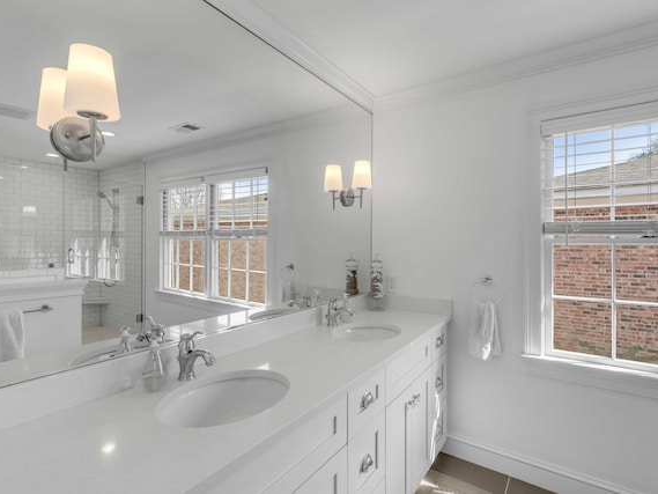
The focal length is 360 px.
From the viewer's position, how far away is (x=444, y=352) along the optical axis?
2318mm

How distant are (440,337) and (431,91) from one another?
158 cm

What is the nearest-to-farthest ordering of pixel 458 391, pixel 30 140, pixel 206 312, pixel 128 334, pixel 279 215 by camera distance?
pixel 30 140 < pixel 128 334 < pixel 206 312 < pixel 279 215 < pixel 458 391

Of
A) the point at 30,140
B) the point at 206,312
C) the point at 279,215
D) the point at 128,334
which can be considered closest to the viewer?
the point at 30,140

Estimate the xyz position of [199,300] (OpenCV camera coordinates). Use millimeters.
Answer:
(-553, 227, 1535)

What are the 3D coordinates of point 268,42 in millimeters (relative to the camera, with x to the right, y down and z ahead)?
(-294, -1001, 1759)

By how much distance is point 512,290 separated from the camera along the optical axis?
2144mm

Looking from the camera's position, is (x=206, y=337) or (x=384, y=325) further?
(x=384, y=325)

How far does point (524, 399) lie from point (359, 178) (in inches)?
66.5

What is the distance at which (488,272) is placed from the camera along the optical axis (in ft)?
7.28

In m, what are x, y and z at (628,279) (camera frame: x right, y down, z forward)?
(2.93, 0.32, 3.54)

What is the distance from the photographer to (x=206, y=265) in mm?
1597

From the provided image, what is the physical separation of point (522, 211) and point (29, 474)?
2.32 meters

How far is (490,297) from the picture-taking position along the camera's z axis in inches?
87.0

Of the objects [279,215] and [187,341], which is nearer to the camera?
[187,341]

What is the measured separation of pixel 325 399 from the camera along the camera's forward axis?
3.64ft

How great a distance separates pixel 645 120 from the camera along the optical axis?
1.82 metres

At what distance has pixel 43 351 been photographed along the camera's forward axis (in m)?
1.05

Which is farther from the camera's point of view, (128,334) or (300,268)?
(300,268)

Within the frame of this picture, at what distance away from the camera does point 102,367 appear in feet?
3.69

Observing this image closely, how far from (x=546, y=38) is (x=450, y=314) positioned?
1.62m

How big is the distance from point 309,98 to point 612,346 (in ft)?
7.07

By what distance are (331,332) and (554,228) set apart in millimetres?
1396
